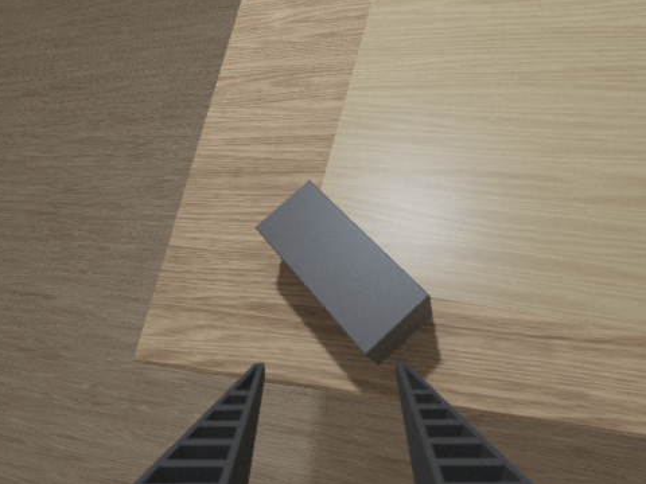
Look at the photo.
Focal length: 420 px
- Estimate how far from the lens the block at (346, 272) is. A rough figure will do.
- 206 millimetres
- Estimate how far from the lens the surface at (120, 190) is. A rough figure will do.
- 1433 millimetres
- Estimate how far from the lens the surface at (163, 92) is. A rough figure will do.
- 1569 millimetres
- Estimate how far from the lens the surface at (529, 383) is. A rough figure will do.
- 205 millimetres
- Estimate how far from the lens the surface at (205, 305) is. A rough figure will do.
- 270 millimetres
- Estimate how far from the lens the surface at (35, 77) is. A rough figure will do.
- 1830 millimetres
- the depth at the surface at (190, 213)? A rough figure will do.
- 302 millimetres
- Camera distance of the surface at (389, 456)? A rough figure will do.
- 910 millimetres
